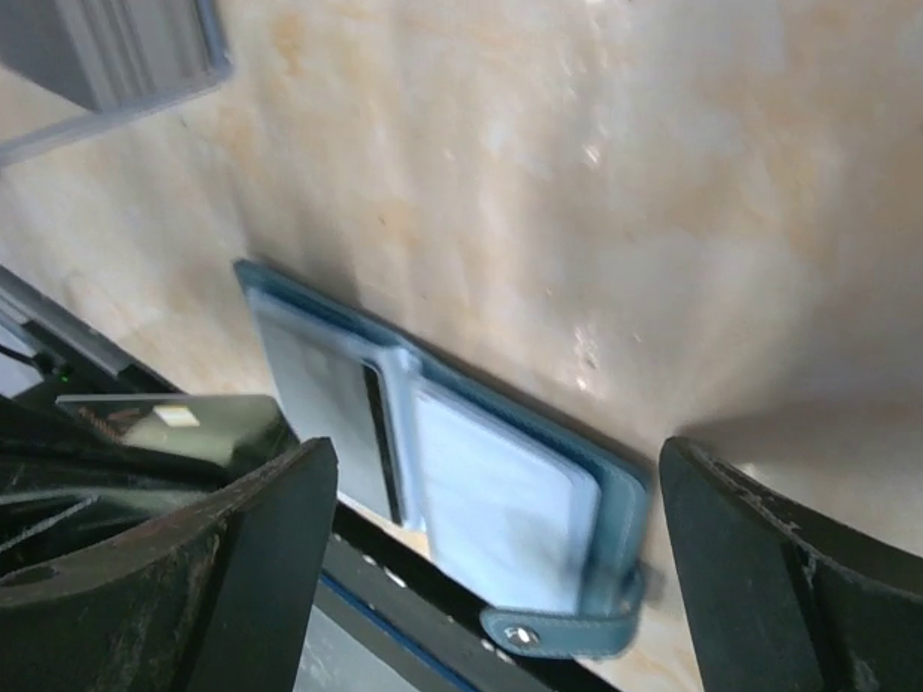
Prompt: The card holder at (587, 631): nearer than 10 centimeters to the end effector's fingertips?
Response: Yes

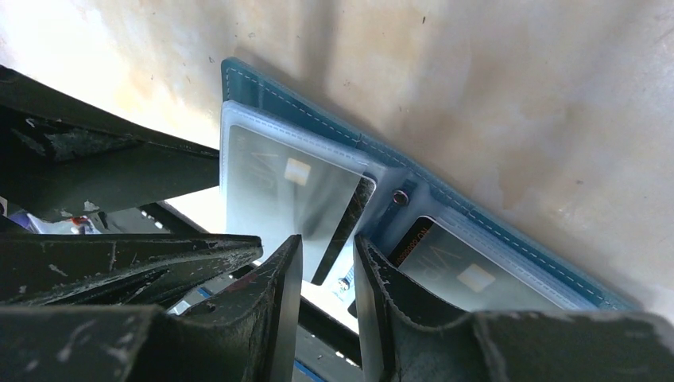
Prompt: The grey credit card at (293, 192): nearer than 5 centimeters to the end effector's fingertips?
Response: Yes

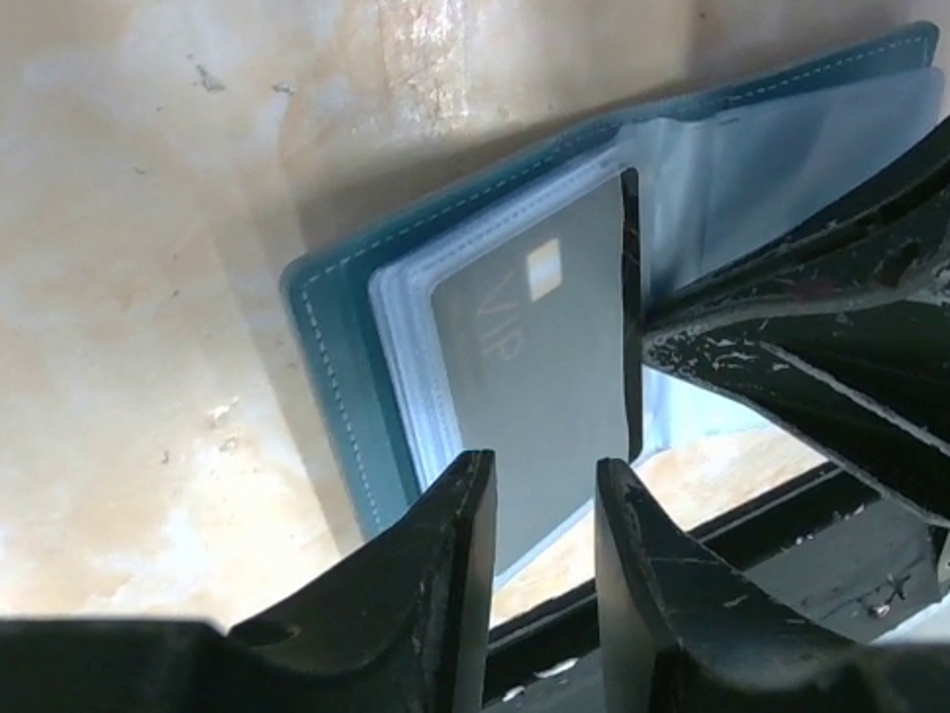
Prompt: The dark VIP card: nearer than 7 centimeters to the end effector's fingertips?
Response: Yes

